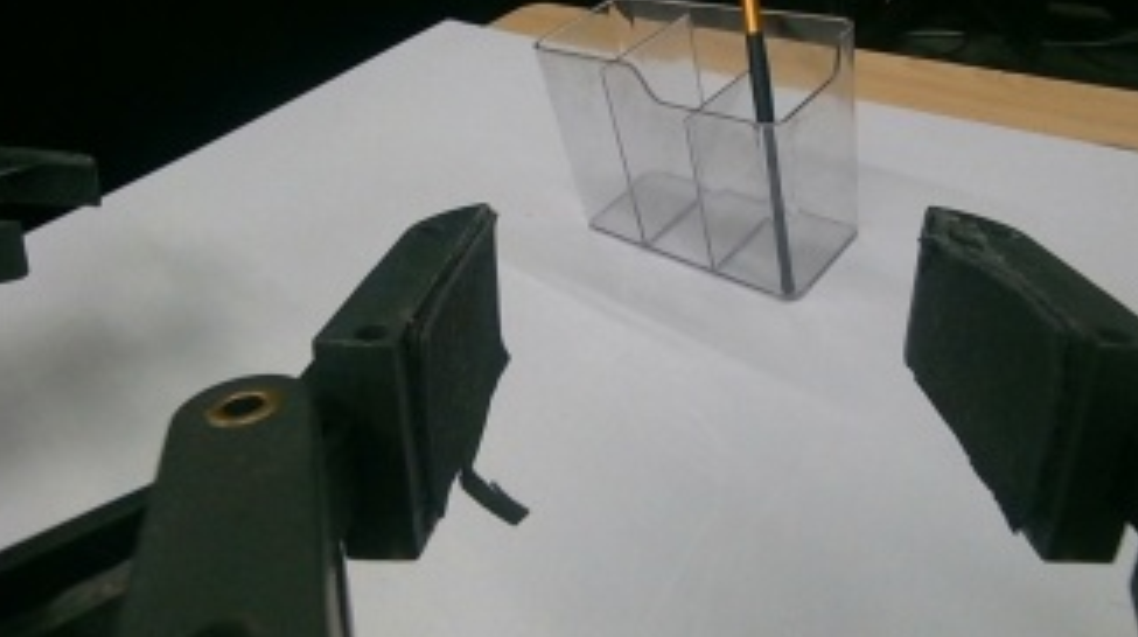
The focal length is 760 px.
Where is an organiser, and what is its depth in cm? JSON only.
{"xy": [667, 138], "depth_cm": 31.1}
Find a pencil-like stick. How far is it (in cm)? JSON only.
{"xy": [758, 61], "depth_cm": 31.5}
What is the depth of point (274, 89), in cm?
100.9
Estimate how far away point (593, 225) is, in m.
0.392
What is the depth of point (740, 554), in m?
0.241
